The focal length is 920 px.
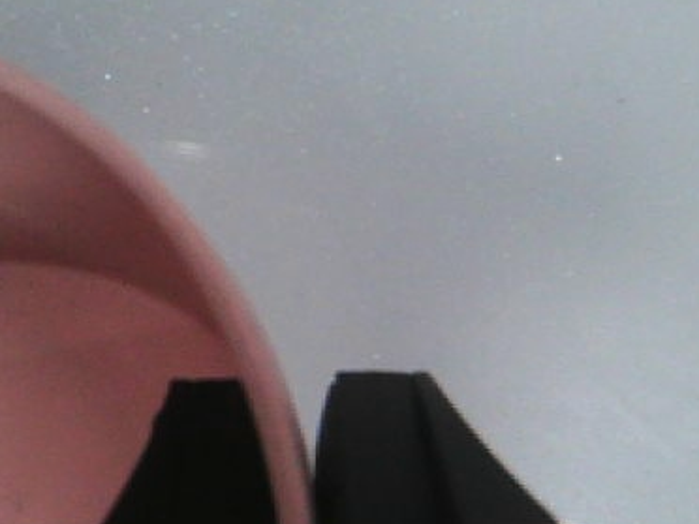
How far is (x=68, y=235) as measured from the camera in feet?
0.479

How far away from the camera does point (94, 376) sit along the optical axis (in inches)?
5.92

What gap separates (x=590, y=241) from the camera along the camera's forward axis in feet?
0.643

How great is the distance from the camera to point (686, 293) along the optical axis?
196 millimetres

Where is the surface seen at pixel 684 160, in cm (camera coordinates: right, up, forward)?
(6.8, 2.1, 19.5)

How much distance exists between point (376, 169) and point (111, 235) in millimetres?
68

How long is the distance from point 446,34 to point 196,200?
2.51 inches

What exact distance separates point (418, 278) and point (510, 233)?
0.021 metres

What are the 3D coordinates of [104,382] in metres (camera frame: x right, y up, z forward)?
(-0.040, -0.020, 0.150)

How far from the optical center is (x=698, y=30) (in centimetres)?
19.5

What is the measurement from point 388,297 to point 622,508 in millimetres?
63

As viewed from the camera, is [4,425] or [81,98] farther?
[81,98]

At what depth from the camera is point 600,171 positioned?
19.6cm

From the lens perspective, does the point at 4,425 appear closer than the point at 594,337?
Yes

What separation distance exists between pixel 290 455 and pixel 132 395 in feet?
0.172

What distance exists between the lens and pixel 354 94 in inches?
7.71

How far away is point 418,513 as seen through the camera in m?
0.090

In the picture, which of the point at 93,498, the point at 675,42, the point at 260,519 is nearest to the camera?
the point at 260,519

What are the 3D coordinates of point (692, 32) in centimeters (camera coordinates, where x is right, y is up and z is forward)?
(7.0, 4.7, 19.5)

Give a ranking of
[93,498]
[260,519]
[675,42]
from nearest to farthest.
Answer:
[260,519] < [93,498] < [675,42]

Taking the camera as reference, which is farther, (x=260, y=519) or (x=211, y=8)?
(x=211, y=8)

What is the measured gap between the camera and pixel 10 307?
15.0cm
